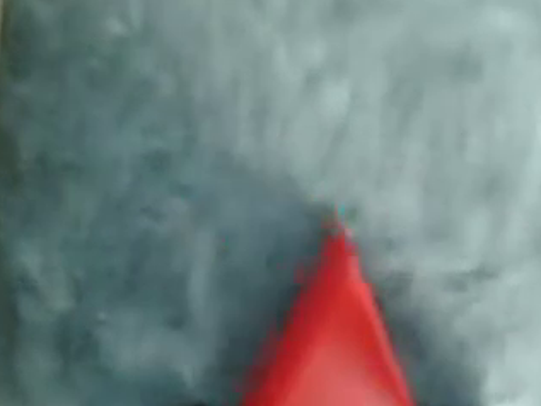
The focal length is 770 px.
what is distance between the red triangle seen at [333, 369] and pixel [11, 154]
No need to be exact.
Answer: 48 millimetres
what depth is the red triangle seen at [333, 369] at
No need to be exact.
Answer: 98 millimetres
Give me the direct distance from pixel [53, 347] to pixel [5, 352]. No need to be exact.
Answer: 7 millimetres
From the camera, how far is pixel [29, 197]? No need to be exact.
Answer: 93 millimetres
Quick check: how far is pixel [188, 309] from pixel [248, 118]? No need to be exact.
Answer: 28 millimetres
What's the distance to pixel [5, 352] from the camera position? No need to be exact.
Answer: 104 millimetres
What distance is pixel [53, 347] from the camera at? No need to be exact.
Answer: 104 millimetres
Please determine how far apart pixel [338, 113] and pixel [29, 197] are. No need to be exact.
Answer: 38 millimetres
